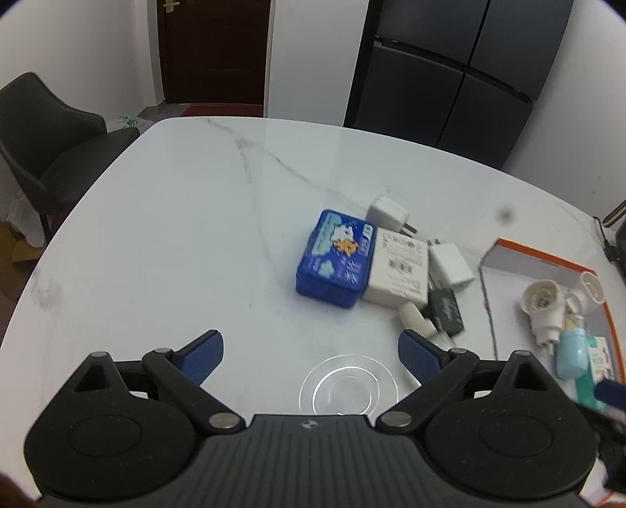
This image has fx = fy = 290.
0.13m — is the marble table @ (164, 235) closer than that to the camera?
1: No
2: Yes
1
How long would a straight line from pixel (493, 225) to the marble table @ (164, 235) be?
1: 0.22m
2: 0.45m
2
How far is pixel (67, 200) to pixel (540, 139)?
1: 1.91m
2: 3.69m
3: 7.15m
1
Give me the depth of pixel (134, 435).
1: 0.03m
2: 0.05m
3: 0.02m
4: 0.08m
2
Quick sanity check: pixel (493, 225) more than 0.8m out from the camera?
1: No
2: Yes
1
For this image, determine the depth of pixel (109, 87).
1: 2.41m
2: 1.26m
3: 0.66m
2
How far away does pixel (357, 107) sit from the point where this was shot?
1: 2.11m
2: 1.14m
2
